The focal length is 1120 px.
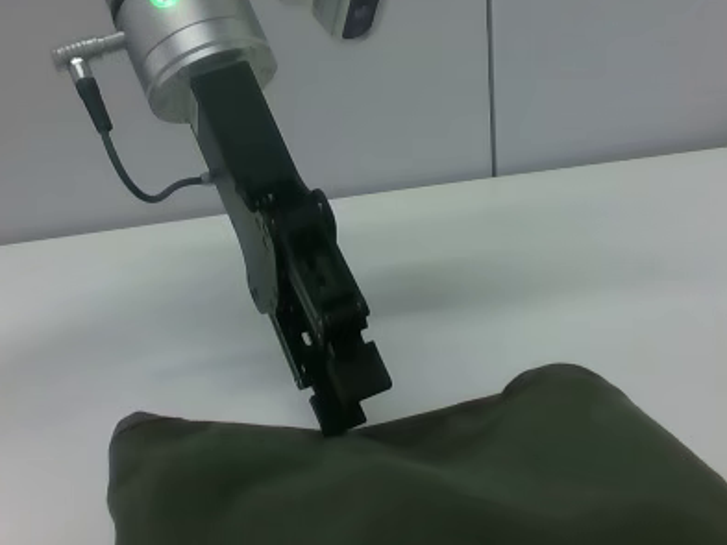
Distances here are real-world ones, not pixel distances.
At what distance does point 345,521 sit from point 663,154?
52.4 centimetres

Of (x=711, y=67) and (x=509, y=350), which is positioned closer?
(x=509, y=350)

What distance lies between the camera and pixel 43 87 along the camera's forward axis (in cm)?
71.6

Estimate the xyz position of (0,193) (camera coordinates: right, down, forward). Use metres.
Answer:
(-0.240, -0.053, 0.737)

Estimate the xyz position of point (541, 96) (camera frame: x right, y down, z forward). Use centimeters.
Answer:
(12.6, -12.5, 79.8)

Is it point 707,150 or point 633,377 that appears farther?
point 707,150

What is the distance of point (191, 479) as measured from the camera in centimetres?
42.3

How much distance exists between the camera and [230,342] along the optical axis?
0.586m

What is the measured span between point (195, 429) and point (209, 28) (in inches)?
6.54

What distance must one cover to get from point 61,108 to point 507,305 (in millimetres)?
323

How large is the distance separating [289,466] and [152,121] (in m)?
0.377

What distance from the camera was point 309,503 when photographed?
0.407 metres

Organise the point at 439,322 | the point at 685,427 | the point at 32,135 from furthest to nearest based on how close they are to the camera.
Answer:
the point at 32,135 > the point at 439,322 > the point at 685,427

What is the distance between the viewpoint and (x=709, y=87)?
0.824 meters

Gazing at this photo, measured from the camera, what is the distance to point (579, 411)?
45.3 centimetres

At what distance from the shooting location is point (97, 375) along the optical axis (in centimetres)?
56.3

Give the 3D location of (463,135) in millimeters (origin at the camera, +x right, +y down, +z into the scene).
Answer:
(71, -98, 797)

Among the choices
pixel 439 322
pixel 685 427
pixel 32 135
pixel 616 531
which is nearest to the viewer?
pixel 616 531

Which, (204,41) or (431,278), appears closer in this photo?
(204,41)

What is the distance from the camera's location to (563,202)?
2.444 ft

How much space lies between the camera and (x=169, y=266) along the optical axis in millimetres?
689

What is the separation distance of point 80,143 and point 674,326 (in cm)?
39.7

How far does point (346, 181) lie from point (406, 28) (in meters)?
0.115
